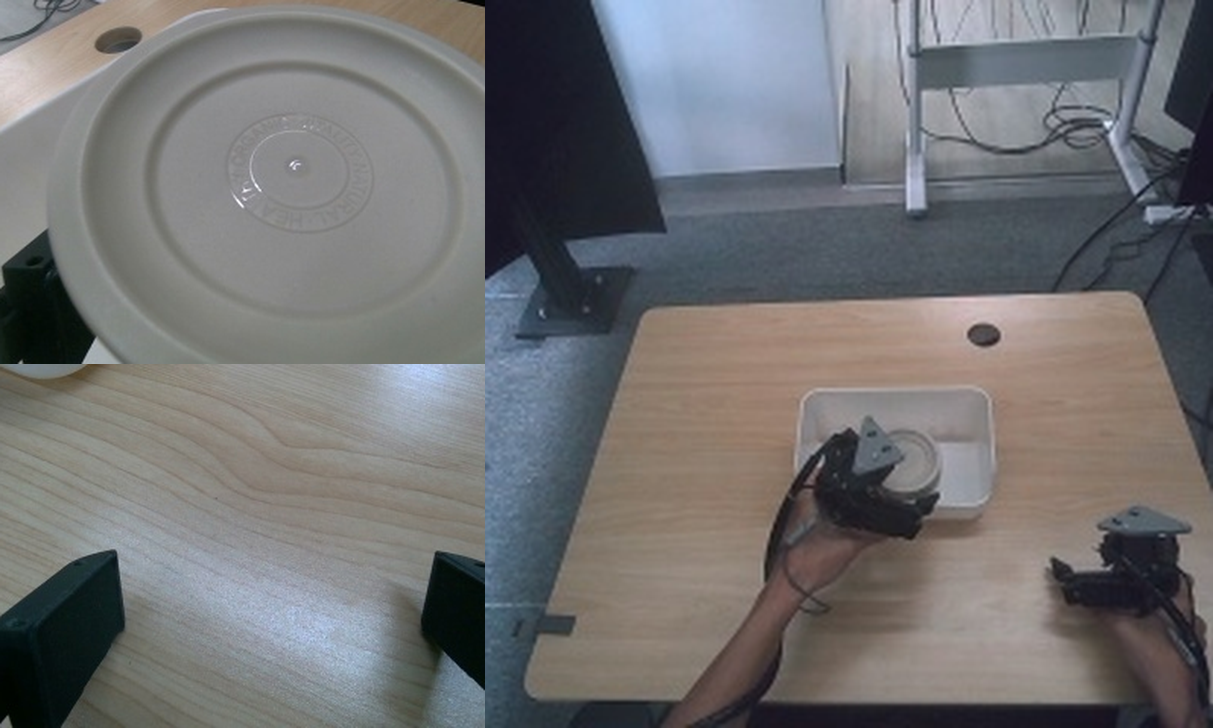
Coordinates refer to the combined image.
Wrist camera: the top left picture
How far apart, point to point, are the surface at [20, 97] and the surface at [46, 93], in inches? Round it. About 1in
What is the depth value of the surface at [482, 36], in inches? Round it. About 13in
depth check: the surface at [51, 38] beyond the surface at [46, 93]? Yes
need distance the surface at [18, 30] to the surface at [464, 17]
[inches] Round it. About 73in
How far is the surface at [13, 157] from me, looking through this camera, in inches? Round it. About 6in
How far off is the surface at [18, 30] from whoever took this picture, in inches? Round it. About 64in
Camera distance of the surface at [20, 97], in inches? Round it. About 13in
